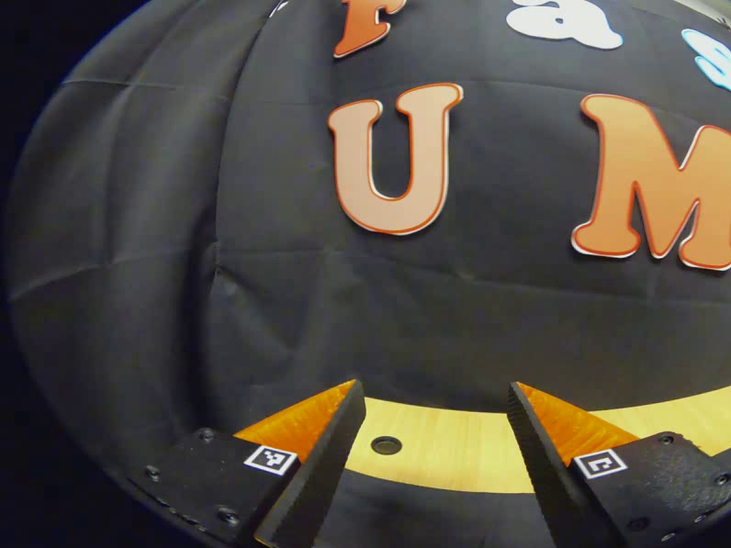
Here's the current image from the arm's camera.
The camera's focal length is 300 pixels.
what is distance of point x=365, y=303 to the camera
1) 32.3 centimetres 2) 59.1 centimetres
2
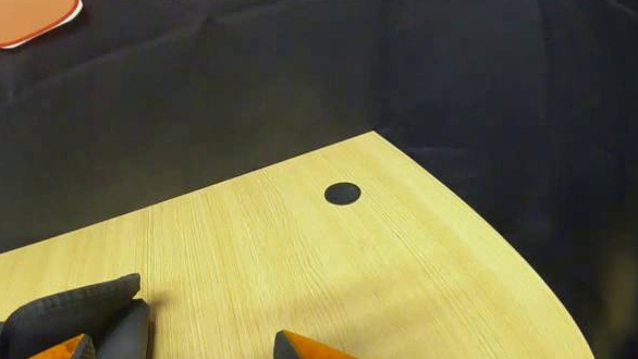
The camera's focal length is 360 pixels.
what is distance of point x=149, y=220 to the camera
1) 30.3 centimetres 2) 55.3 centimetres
2
